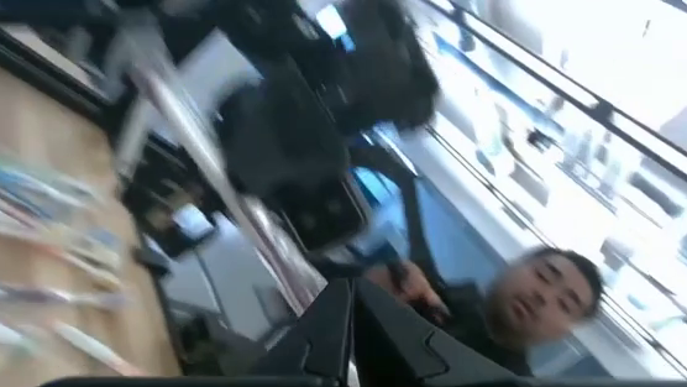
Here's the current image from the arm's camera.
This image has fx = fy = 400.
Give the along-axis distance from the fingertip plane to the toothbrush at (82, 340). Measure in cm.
Approx. 19.2 cm
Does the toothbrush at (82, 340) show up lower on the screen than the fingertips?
Yes
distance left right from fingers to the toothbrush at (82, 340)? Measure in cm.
21.5 cm to the left
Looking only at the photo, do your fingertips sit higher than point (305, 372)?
Yes
